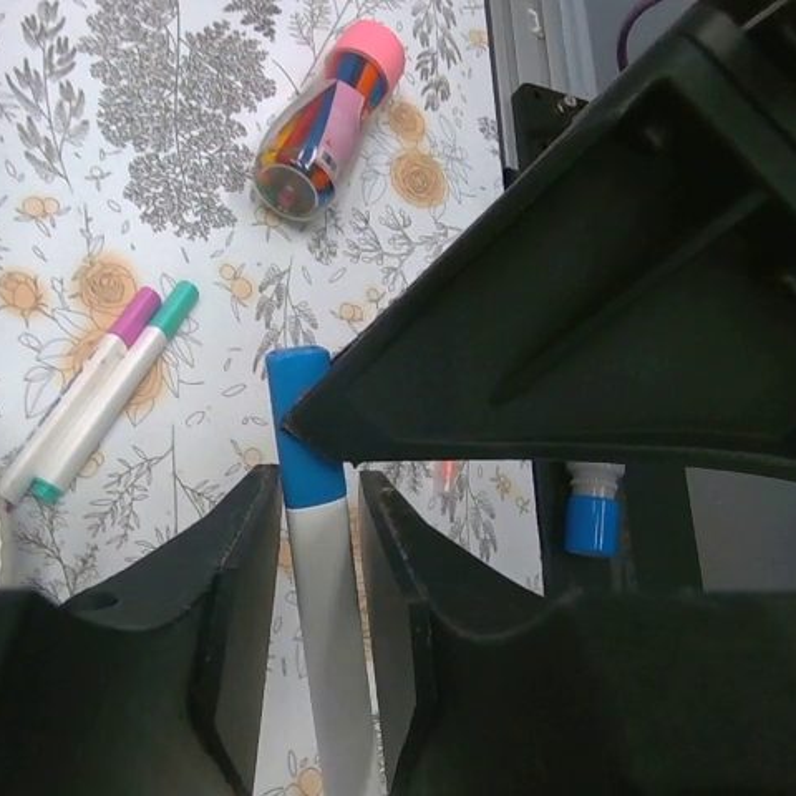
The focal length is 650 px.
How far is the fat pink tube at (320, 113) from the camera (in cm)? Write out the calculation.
Real size ≈ 3.8 cm
Endpoints: (296, 100), (360, 136)
Apparent size = √((360 - 296)² + (136 - 100)²) = 73 px
Distance = focal length · real size / apparent size = 650 · 3.8 / 73 = 33.8 cm
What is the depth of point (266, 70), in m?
0.38
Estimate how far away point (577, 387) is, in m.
0.11
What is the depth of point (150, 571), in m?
0.09
